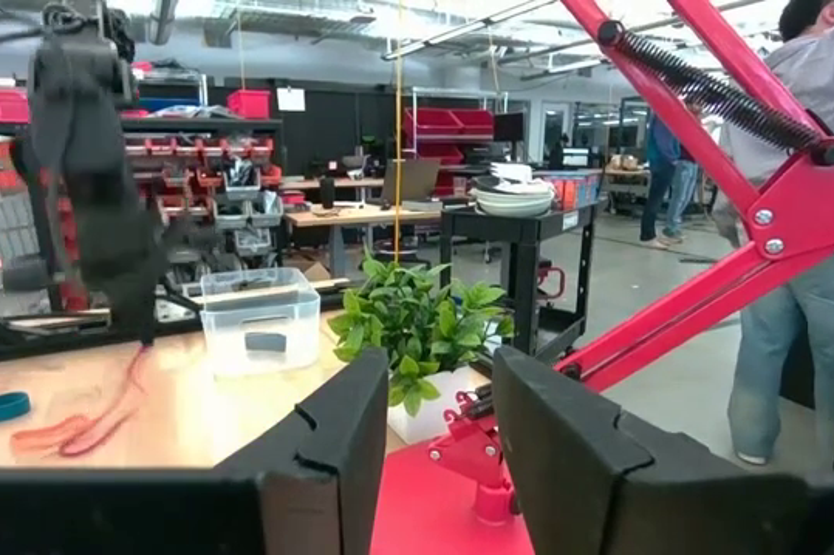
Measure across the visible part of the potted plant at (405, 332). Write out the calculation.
Real size ≈ 12.8 cm
Opposite edges: (346, 292), (471, 377)
Apparent size = √((471 − 346)² + (377 − 292)²) = 151 px
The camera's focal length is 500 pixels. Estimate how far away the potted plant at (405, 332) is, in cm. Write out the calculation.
Distance = focal length × real size / apparent size = 500 × 12.8 / 151 = 42.4 cm
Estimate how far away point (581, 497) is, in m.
0.07
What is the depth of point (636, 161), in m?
4.98
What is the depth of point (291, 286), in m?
0.70
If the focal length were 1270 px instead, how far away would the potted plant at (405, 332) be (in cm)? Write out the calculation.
Distance = focal length × real size / apparent size = 1270 × 12.8 / 151 = 107.7 cm
